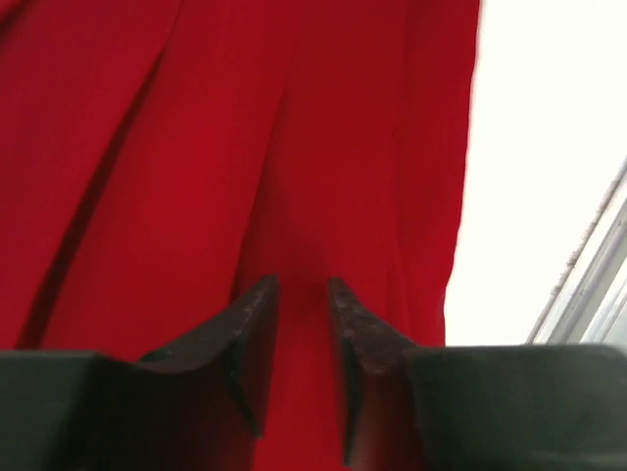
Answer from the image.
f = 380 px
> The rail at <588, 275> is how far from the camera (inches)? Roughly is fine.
10
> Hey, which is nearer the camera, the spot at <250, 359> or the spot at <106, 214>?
spot at <250, 359>
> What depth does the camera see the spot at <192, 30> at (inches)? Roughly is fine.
6
